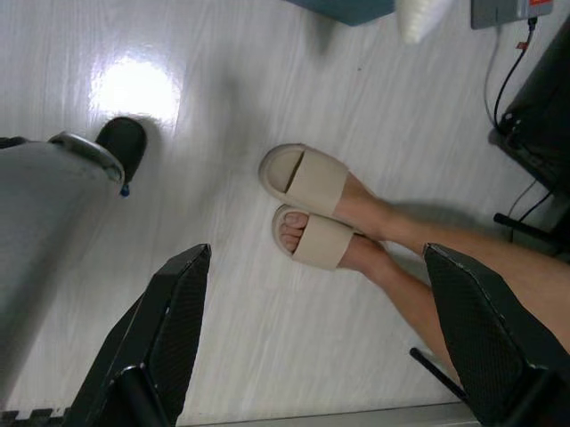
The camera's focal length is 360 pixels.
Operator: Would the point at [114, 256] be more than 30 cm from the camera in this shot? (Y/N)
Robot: Y
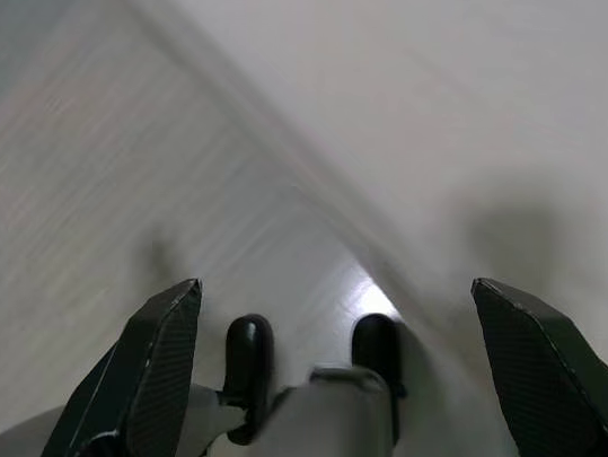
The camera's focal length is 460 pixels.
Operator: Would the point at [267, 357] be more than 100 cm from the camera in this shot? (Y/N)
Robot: N
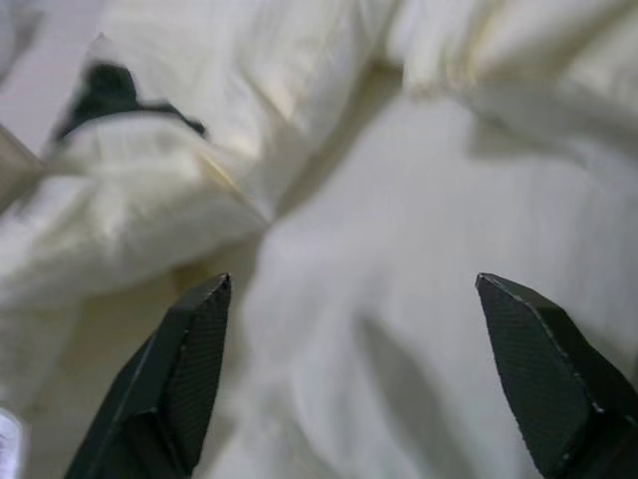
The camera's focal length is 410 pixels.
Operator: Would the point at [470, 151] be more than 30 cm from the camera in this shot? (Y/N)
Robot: N
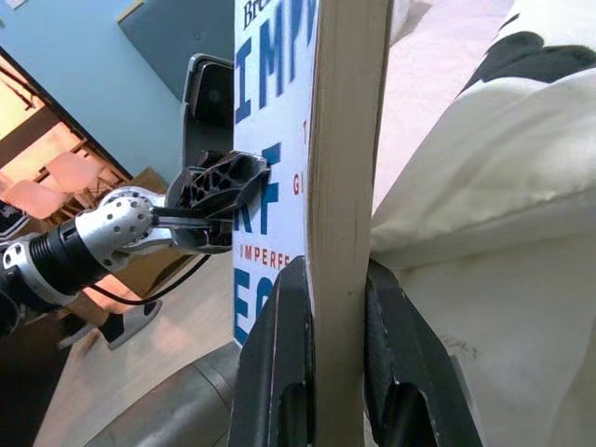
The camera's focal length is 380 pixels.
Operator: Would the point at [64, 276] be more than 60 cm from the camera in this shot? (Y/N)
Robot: N
